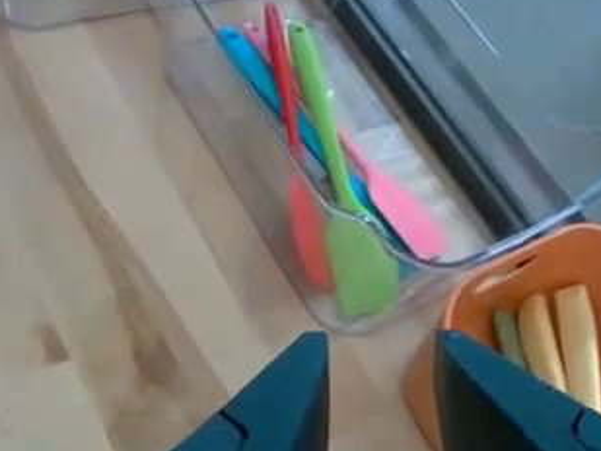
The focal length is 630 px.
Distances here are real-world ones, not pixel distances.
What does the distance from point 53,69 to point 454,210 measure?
0.265 metres

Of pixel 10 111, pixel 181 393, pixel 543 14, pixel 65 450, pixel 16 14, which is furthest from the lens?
pixel 543 14

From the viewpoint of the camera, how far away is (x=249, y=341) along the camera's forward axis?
0.331 m

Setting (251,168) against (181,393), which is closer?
(181,393)

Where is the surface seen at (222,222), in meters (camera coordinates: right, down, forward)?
(-0.044, -0.001, 0.365)

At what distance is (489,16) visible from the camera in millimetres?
2146

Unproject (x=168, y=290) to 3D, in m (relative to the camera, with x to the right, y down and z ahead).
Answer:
(-0.068, 0.034, 0.333)

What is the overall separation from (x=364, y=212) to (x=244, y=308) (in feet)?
0.312

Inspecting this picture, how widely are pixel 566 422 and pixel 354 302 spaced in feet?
0.946

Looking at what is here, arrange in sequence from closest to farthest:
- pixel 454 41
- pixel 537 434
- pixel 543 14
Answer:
pixel 537 434, pixel 454 41, pixel 543 14

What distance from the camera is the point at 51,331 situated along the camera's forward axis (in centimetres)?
30.5

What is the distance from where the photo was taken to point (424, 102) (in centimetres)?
45.0

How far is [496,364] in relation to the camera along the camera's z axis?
88 mm

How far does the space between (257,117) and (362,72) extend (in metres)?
0.100

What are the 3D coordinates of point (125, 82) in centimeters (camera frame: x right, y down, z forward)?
(-10.7, -8.8, 39.9)

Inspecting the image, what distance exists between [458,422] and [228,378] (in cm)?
23.8

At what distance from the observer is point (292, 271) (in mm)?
361

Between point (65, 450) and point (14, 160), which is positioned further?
point (14, 160)

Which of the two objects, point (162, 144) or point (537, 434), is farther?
point (162, 144)

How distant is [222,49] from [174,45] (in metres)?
0.032

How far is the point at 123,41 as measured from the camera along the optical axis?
416 mm

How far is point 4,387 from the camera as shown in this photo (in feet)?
0.934

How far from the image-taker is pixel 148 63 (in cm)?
41.3
